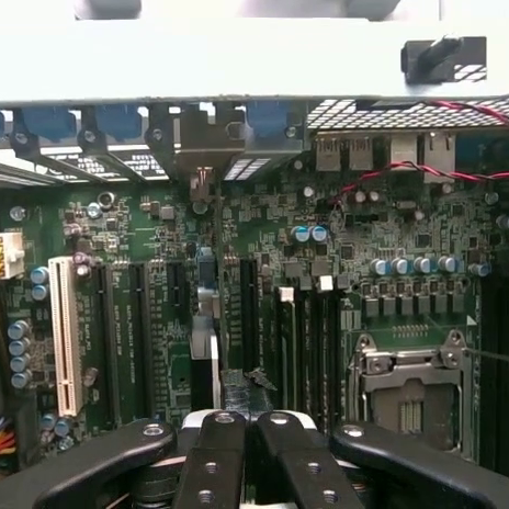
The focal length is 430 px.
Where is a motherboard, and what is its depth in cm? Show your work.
Position in the image: (316, 289)
Endpoints: (8, 293), (481, 297)
Apparent size = √((481 - 8)² + (297 - 293)²) = 473 px
Real size ≈ 27.4 cm
Depth = focal length × real size / apparent size = 430 × 27.4 / 473 = 24.9 cm
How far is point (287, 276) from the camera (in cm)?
24.4
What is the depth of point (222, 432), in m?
0.102
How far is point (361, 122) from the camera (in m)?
0.195
